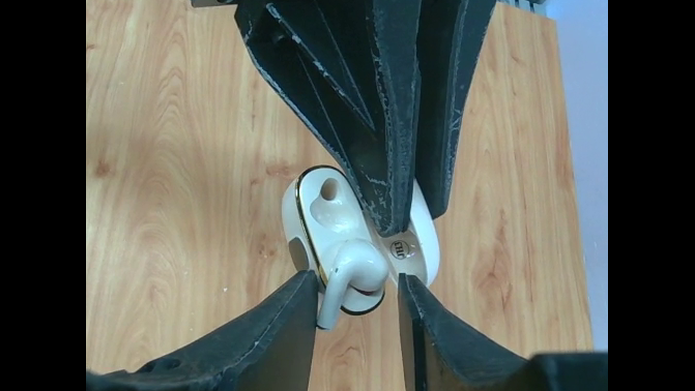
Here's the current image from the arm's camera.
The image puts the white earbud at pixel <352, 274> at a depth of 14 centimetres.
